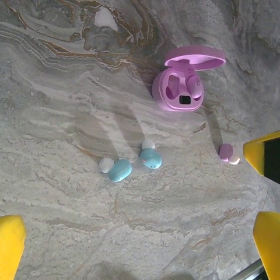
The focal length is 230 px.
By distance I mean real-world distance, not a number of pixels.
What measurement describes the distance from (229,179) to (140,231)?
0.472 ft

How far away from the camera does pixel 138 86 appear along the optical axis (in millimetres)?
211

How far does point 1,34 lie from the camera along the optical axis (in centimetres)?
14.8

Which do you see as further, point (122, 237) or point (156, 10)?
point (156, 10)

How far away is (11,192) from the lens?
0.498ft

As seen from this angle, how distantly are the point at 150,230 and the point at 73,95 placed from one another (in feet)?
0.47

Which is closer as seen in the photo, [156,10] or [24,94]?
[24,94]

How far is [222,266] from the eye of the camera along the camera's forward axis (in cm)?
28.7

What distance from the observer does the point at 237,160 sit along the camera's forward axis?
274 mm

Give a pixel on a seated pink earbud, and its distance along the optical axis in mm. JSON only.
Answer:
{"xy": [194, 87], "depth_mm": 223}

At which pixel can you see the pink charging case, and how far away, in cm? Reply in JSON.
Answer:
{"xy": [181, 87], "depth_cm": 21.9}

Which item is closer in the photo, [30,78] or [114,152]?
[30,78]

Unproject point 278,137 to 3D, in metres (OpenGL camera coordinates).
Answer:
(0.133, 0.003, -0.221)

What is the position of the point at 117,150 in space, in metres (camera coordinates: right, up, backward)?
(-0.020, -0.009, -0.199)

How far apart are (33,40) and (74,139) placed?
0.08 meters

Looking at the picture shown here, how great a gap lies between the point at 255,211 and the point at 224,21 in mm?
264

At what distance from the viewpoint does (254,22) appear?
0.33 metres

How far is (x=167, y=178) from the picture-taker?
233mm

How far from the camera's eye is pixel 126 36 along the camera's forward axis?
20.4cm
